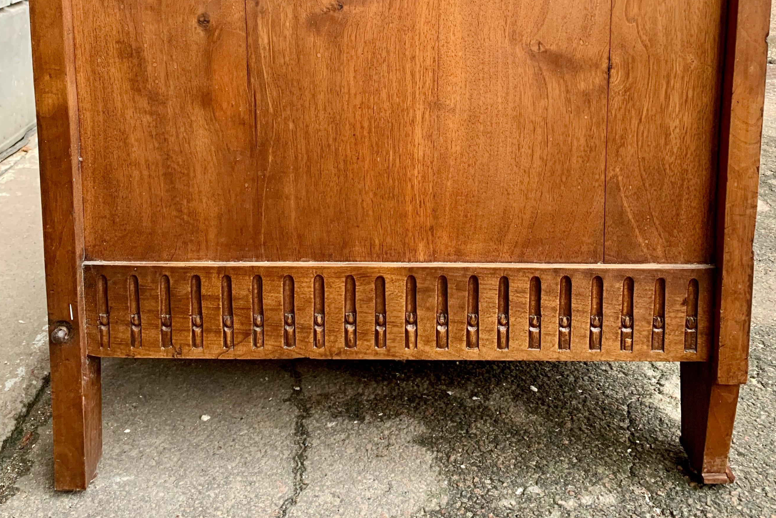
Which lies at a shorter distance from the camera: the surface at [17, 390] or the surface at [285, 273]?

Pretty sure it's the surface at [285, 273].

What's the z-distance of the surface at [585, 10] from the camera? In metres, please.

Depth: 1.76 m.

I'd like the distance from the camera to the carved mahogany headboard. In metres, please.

I'd say 1.78 m.

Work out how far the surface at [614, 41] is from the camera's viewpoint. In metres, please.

I'd estimate 1.77 m.

